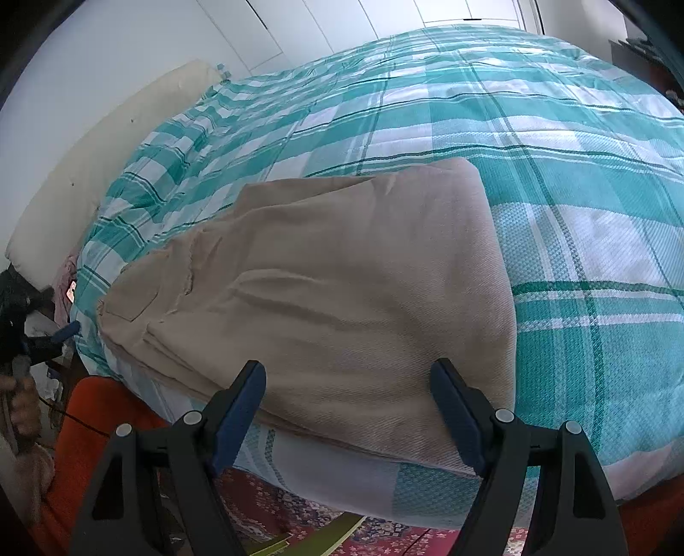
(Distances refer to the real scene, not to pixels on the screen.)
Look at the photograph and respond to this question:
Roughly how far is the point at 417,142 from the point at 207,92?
1.533 meters

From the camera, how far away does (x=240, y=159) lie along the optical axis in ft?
1.546

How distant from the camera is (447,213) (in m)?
0.144

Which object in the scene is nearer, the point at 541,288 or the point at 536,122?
the point at 541,288

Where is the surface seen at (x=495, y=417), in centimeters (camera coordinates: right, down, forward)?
(4.8, 4.0, 6.8)

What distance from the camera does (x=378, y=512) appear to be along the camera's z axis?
0.108 m

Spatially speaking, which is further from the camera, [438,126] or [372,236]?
[438,126]

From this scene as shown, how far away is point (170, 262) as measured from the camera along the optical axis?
32.8 cm

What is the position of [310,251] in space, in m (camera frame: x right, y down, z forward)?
(-0.025, -0.030, 0.183)

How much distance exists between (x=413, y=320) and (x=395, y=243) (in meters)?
0.054

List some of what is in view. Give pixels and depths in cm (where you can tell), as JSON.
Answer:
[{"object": "red patterned rug", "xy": [385, 535]}, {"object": "beige pants", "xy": [342, 291], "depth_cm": 15.4}, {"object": "teal-and-white checked bedspread", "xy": [535, 141], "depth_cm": 18.3}]

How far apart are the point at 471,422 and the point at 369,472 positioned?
0.219 feet

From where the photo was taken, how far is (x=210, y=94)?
39.17 inches

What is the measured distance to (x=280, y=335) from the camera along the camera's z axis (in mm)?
153

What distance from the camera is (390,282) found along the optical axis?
14.2 cm

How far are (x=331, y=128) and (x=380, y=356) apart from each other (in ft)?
1.247

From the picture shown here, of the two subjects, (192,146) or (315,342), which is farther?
(192,146)

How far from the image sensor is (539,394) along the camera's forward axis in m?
0.090
